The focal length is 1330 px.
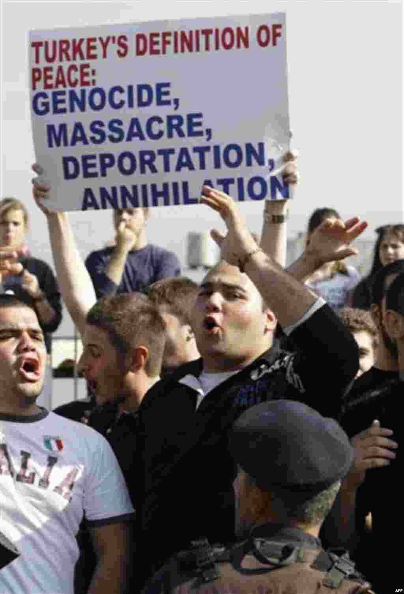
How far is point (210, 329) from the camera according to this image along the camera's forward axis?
4648 millimetres

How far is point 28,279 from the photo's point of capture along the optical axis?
294 inches

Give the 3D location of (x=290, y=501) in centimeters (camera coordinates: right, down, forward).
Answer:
(21, 48, 309)

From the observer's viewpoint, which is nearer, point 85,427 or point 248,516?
point 248,516

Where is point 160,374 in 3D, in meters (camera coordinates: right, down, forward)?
(-0.18, 0.33, 5.67)

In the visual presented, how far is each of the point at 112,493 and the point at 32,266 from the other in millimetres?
4231

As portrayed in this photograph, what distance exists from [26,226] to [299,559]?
6.11m

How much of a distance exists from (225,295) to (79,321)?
159 centimetres

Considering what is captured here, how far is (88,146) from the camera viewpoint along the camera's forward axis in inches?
229

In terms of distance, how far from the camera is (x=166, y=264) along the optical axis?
8320mm

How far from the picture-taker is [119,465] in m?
4.70

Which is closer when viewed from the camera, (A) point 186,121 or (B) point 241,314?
(B) point 241,314

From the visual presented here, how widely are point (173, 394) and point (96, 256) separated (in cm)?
378

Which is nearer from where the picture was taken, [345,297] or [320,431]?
[320,431]

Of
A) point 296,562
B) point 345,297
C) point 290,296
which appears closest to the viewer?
point 296,562

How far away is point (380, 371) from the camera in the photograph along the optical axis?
4793 millimetres

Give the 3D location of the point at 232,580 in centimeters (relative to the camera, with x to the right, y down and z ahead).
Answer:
(7, 63, 297)

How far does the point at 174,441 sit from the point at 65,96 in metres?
2.05

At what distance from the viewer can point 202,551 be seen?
119 inches

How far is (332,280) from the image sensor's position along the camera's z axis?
859cm

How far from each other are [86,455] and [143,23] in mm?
2179

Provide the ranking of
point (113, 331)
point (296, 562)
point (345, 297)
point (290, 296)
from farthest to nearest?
1. point (345, 297)
2. point (113, 331)
3. point (290, 296)
4. point (296, 562)

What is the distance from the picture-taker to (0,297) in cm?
489
